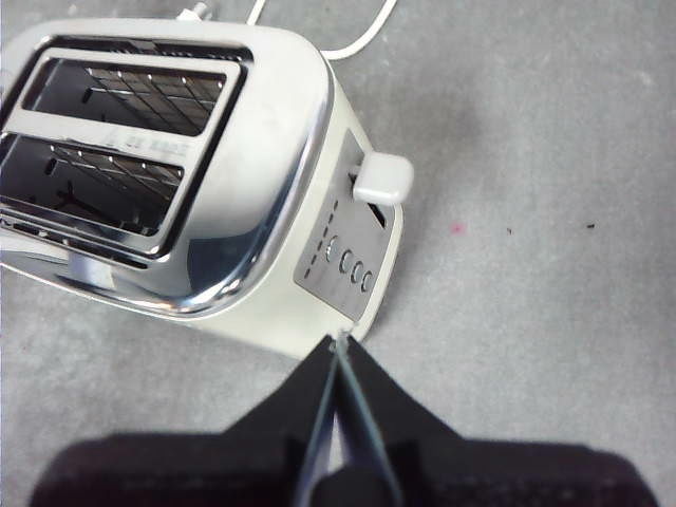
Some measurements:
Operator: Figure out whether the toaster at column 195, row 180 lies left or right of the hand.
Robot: Left.
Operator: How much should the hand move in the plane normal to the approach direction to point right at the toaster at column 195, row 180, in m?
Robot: 0.069 meters left, 0.024 meters up.
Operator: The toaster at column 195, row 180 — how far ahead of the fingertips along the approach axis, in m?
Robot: 0.102 meters.
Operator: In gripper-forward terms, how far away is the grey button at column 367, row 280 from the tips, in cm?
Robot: 16.2 centimeters.
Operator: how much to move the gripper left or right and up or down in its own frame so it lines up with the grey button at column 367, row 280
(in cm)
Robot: 1.4 centimeters right, 5.5 centimeters down.
